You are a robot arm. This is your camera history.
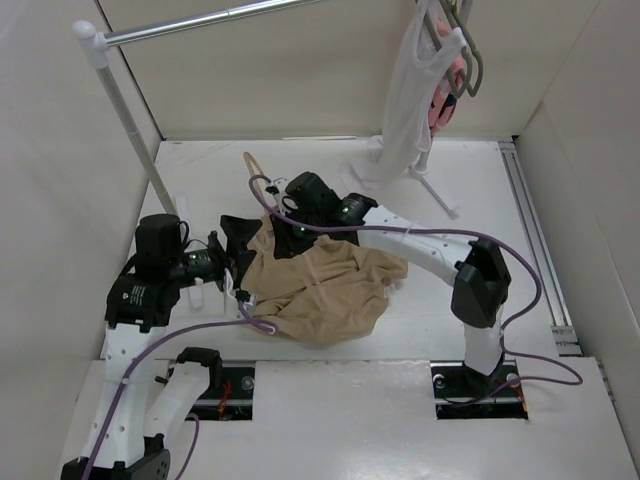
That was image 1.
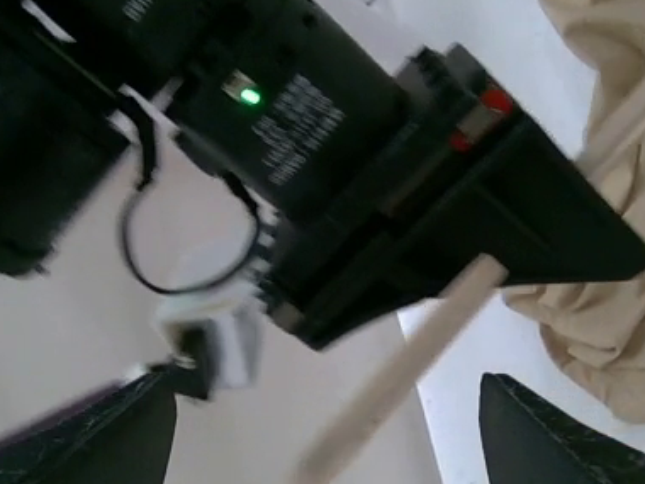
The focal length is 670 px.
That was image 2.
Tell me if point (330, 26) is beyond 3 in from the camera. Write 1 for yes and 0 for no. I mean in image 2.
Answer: 1
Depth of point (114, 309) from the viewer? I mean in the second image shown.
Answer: around 27.2 in
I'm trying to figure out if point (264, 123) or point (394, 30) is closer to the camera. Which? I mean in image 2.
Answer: point (264, 123)
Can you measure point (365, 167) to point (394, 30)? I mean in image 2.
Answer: around 17.7 in
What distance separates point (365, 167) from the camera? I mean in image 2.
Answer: around 7.7 in
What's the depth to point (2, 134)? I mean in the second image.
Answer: around 7.2 in
